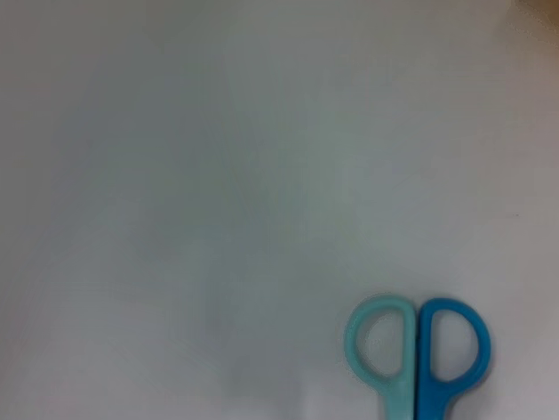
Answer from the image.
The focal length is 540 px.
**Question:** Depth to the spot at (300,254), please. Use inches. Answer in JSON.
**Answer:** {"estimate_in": 8.3}

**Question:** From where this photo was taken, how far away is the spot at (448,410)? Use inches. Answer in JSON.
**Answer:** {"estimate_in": 8.0}

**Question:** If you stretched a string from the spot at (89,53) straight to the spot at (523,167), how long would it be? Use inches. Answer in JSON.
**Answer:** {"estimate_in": 7.0}

